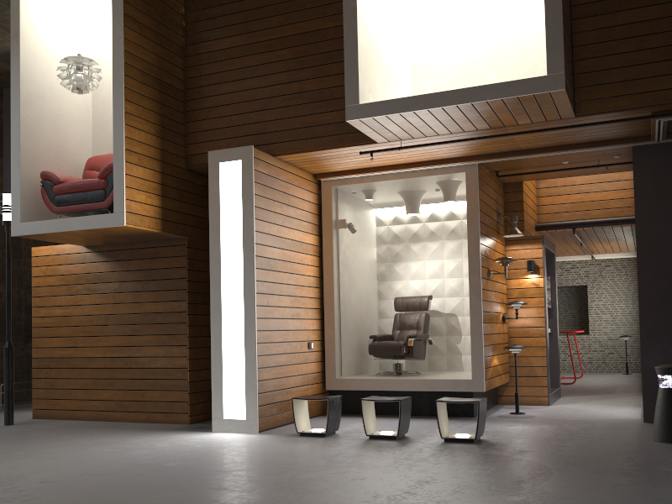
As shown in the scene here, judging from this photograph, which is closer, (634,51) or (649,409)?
(634,51)

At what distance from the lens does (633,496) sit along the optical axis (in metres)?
4.57

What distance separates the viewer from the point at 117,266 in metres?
9.25

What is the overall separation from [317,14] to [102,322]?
4.52m

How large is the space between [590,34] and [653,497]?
4566 millimetres

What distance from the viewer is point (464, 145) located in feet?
27.1

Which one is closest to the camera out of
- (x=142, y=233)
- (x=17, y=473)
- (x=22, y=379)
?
(x=17, y=473)

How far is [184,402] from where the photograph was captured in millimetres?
8699

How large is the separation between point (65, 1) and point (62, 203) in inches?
109

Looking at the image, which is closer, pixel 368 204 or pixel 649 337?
pixel 649 337

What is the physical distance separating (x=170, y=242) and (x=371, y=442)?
11.9 ft

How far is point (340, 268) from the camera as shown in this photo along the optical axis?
31.9 feet

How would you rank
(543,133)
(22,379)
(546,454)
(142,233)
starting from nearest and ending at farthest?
1. (546,454)
2. (543,133)
3. (142,233)
4. (22,379)

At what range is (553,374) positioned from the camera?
1122cm

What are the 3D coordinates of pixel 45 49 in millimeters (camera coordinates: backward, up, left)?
(-8984, 2412, 3475)

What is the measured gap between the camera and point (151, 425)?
863 cm

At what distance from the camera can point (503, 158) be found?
8.66 meters

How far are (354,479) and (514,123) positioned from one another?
3980 mm

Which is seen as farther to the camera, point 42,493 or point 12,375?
point 12,375

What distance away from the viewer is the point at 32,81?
874 cm

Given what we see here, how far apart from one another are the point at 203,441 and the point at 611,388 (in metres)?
8.04

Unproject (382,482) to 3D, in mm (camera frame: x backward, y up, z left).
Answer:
(-5106, -1606, -325)

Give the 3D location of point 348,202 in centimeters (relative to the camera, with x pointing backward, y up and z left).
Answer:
(-1011, 67, -16)
